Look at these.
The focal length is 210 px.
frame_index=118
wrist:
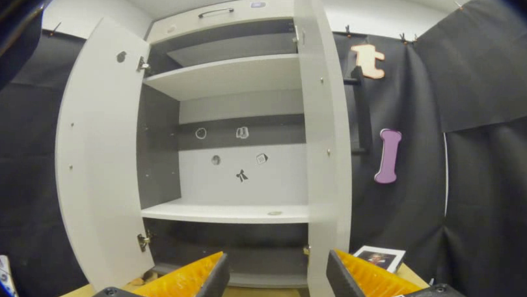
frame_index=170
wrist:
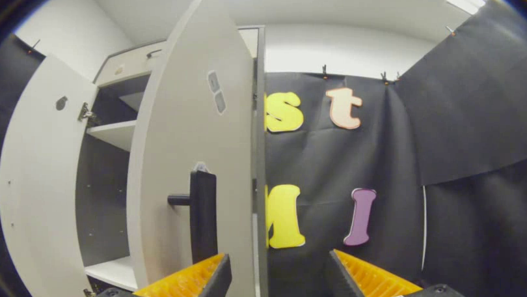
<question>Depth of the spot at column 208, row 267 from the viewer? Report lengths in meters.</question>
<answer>0.114 m</answer>
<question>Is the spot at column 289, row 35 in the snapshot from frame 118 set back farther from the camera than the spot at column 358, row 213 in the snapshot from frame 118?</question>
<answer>no</answer>
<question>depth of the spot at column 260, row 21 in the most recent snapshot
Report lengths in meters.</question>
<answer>1.422 m</answer>
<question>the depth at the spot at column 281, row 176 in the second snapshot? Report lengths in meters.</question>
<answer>0.823 m</answer>
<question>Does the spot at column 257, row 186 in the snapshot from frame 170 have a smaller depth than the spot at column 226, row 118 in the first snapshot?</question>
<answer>yes</answer>
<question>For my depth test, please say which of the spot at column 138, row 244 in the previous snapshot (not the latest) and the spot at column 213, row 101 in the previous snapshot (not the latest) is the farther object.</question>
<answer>the spot at column 213, row 101 in the previous snapshot (not the latest)</answer>
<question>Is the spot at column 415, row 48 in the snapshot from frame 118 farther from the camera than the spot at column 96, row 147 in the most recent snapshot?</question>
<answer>yes</answer>
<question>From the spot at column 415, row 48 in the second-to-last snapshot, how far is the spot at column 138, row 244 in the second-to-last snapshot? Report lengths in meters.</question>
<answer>1.705 m</answer>
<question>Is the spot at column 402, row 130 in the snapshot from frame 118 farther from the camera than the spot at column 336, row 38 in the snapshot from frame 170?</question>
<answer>no</answer>
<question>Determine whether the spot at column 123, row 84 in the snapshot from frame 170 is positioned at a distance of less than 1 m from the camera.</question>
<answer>yes</answer>
